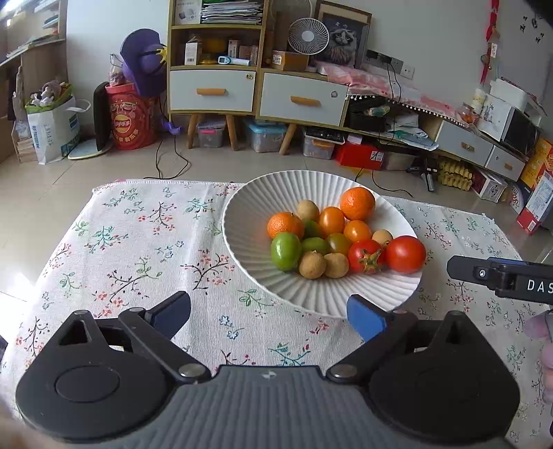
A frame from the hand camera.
Judging by the image, how wide do you think the green fruit at <287, 245> is? Give it in meters. Round it. Just the number. 0.03
Which object has the greater depth, the white ribbed plate or the red tomato at <406, 251>? white ribbed plate
What's the camera's distance to the green fruit at <287, 245>? Give it in meters. Round it. Just the number. 0.22
